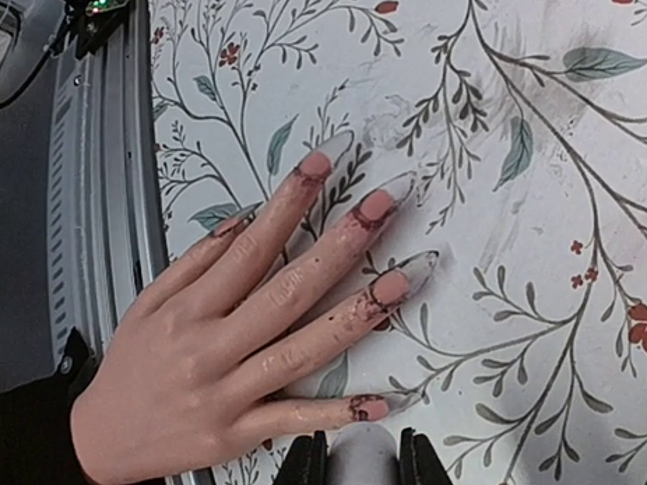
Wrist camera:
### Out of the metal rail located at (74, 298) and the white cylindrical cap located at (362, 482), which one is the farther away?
metal rail

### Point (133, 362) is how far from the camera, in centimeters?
18.8

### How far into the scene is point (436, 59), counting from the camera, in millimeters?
171

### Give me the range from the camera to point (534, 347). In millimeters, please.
134

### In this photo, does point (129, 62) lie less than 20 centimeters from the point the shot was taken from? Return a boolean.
False

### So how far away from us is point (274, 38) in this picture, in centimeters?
22.5

